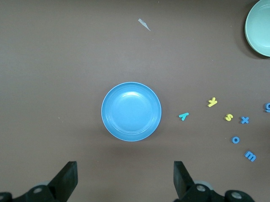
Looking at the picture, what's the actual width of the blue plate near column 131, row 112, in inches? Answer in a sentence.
The physical width of the blue plate near column 131, row 112 comes out to 7.8in.
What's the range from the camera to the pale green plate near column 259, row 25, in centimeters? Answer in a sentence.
Along the camera's viewing axis, the pale green plate near column 259, row 25 is 54.2cm out.
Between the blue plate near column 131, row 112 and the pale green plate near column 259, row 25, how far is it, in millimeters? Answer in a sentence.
The distance of the pale green plate near column 259, row 25 from the blue plate near column 131, row 112 is about 517mm.
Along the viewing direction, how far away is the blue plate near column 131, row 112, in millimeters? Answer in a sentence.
Seen from the camera, the blue plate near column 131, row 112 lies at a depth of 556mm.
